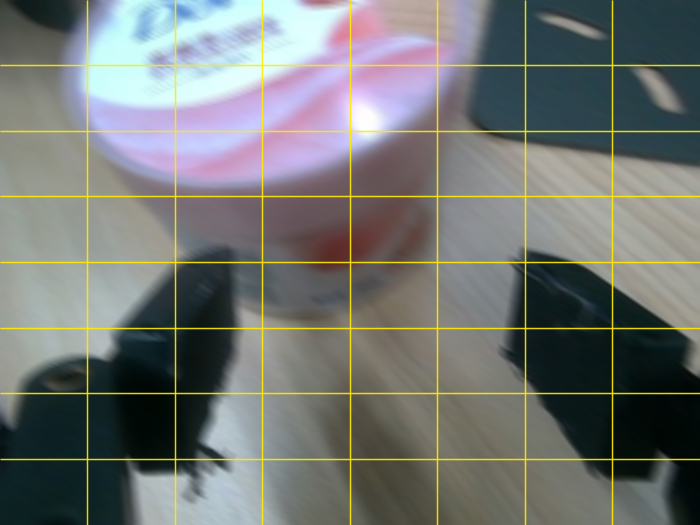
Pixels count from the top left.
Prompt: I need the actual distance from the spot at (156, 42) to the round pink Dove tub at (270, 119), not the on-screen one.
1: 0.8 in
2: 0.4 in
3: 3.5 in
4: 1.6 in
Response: 4

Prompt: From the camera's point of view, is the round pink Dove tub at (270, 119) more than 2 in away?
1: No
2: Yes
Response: 2

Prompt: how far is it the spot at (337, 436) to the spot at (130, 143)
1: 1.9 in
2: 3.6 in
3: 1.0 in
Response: 2

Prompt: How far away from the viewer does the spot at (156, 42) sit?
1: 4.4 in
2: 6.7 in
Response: 1

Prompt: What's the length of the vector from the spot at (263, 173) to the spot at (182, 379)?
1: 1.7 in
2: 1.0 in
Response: 1

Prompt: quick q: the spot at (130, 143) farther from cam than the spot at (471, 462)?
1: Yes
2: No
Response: 2

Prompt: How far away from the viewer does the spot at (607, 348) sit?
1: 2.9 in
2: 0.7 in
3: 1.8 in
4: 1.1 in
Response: 1

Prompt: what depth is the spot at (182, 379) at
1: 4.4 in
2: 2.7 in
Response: 2

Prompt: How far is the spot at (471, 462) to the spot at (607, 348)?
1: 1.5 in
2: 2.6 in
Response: 2

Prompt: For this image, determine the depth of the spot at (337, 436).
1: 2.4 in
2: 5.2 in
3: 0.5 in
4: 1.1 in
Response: 2

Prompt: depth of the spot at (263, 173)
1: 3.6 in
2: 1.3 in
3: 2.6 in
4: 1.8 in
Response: 1

